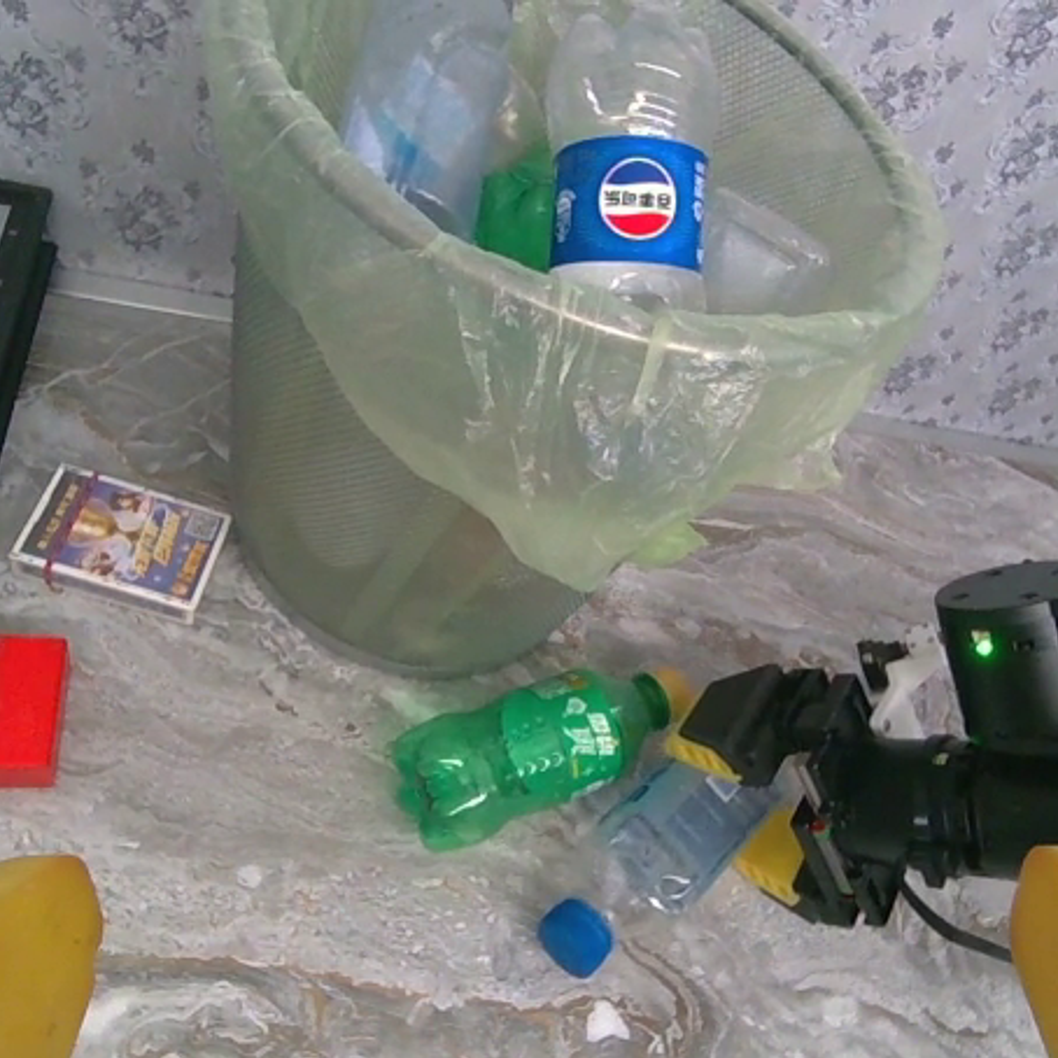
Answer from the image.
The green bottle at (516,751) has a width of 5.7 cm.
In the real scene, the green bottle at (516,751) and the bin at (364,537) are separated by 12.3 cm, point to point.
The span of the green bottle at (516,751) along its longest direction is 14.8 cm.
